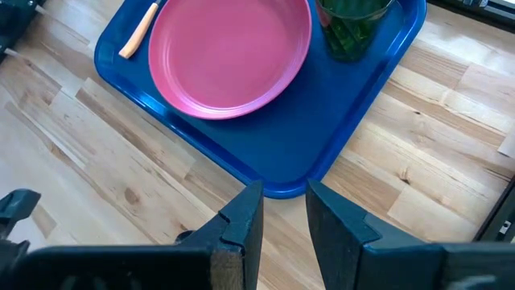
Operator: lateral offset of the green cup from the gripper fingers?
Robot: 7.7 cm right
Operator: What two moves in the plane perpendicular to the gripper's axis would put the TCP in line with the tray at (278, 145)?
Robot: 1.0 cm right, 7.4 cm down
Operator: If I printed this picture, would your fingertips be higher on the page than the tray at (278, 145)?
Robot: No
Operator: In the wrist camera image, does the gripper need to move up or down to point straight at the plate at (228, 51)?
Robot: Up
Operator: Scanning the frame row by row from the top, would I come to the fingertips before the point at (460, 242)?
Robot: Yes
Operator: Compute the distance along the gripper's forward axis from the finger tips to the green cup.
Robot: 21.9 cm
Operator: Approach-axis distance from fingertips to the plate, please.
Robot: 33.6 cm
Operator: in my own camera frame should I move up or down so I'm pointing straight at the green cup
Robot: Up
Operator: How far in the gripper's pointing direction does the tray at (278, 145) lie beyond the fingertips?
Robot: 25.0 cm
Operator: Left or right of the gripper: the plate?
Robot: Left
